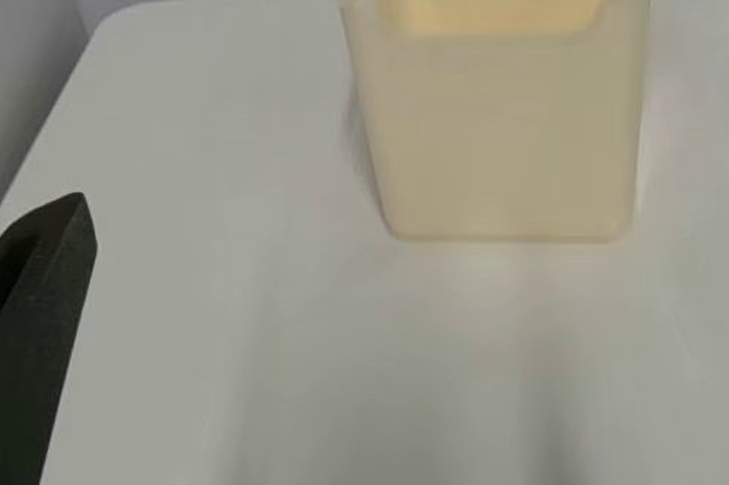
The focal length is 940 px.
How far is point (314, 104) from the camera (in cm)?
52.5
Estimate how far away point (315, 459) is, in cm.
34.4
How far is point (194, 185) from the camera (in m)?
0.483
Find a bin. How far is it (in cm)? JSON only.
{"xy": [494, 9], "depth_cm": 42.7}
